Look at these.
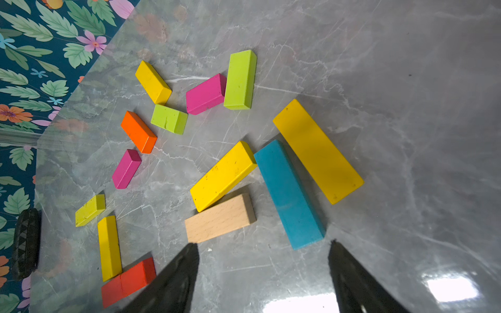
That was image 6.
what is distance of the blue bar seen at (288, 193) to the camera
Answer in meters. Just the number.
0.157
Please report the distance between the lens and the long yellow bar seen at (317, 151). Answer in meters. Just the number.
0.151
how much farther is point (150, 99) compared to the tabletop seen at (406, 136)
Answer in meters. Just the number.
0.170
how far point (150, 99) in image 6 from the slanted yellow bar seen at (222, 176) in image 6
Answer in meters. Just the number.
0.212
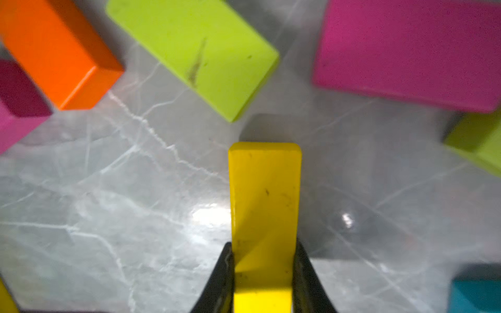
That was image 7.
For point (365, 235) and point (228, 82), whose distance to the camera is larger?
point (365, 235)
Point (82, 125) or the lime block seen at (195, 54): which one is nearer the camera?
lime block seen at (195, 54)
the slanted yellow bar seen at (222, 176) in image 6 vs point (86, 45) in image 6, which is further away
point (86, 45) in image 6
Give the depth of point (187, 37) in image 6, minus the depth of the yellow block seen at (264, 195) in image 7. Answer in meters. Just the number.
0.200
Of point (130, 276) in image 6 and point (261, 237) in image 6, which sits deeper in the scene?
point (130, 276) in image 6
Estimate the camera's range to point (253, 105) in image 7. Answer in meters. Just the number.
0.081
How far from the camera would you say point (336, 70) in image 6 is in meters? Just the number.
0.164
